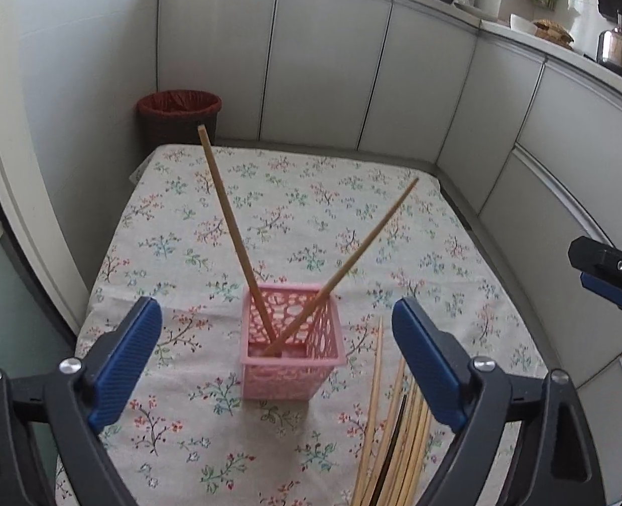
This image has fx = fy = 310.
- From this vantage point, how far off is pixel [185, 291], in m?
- 0.338m
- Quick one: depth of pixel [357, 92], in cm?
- 102.1cm
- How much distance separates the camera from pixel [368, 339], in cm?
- 35.2cm
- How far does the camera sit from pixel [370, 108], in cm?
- 107.6cm
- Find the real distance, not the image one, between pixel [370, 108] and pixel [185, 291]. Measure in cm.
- 102.0cm
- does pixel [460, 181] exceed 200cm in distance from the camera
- no
